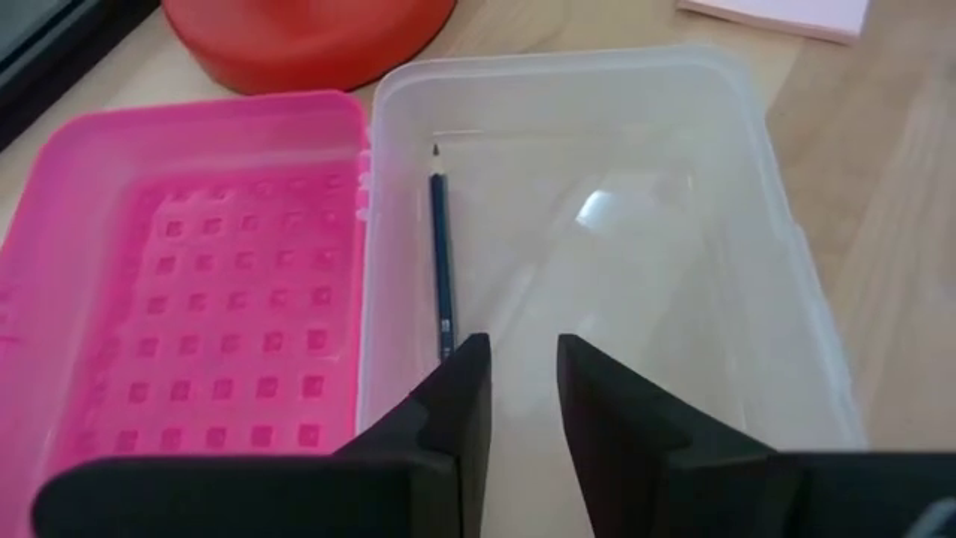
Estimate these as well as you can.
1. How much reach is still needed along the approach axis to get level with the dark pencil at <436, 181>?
approx. 96 mm
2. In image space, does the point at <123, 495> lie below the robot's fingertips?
yes
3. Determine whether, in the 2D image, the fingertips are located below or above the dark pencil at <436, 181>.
below
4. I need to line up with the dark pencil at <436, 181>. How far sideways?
28 mm left
